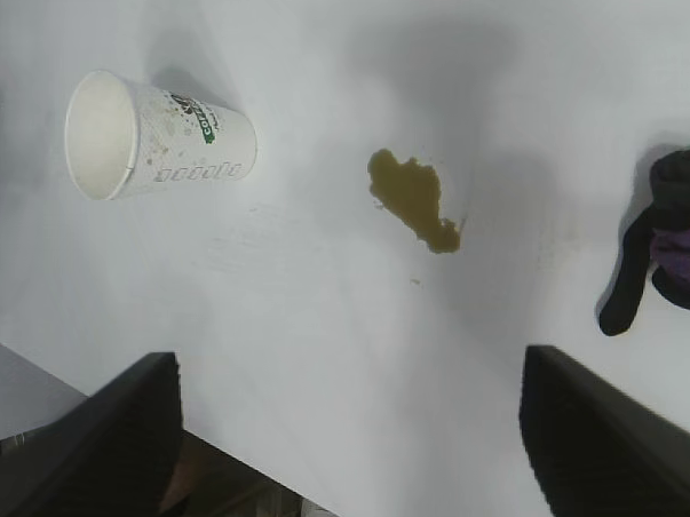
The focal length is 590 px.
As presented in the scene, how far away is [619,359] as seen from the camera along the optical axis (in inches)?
11.90

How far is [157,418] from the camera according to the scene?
0.107 metres

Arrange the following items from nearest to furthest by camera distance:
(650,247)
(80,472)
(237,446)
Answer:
(80,472)
(650,247)
(237,446)

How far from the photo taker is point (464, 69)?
0.340 meters

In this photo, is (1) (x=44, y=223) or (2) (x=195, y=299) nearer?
(2) (x=195, y=299)

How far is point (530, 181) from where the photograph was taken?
1.054 feet

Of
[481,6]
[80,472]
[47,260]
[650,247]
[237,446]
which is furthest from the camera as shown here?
[47,260]

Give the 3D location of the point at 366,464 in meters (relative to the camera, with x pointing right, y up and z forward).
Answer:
(0.014, -0.137, 0.395)

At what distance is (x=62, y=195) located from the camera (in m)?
0.607

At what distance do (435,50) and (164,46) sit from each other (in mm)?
262

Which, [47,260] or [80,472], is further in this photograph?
[47,260]

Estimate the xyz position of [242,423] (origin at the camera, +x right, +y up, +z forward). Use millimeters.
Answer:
(-80, -129, 463)

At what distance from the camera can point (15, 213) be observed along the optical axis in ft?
2.183

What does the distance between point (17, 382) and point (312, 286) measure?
0.622 metres

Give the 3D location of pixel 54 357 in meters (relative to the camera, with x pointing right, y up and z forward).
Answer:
(-0.307, -0.104, 0.625)

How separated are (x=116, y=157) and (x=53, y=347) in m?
0.331

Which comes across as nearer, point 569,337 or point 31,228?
point 569,337

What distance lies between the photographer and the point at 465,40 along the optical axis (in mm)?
339

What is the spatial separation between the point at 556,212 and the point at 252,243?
0.228m

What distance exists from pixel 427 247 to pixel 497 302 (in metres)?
0.054

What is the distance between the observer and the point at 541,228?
12.59 inches

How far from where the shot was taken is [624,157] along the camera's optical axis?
0.962ft

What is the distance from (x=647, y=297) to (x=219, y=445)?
1.116 feet
